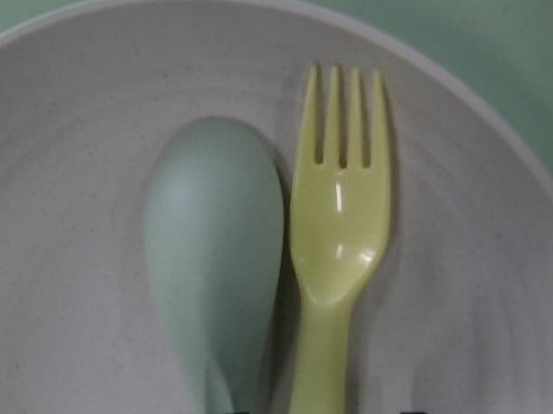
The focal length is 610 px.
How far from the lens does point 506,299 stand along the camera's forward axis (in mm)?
147

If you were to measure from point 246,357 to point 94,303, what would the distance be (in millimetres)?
47

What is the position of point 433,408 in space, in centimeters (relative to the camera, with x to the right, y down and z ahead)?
(4.1, 5.3, 15.8)

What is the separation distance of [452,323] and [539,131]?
54mm

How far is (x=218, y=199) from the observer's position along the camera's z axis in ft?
0.48

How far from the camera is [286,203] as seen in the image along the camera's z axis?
0.517 feet

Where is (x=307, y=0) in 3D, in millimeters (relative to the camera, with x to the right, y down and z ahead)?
(8, -54, 161)

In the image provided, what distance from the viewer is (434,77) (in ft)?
0.42

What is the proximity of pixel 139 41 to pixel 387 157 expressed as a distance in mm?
65

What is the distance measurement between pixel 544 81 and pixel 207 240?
9.4cm

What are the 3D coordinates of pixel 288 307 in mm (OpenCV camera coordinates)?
(3, 27, 160)

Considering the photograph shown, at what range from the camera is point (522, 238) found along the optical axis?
0.452 ft

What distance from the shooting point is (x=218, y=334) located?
14.6 cm

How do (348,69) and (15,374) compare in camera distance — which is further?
(15,374)

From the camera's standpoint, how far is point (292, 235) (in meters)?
0.15

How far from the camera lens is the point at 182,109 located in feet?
0.52

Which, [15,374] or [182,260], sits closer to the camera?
[182,260]

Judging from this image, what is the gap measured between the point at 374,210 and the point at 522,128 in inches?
1.77

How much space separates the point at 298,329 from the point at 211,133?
5.6 cm

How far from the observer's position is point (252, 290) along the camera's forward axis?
14.8 centimetres
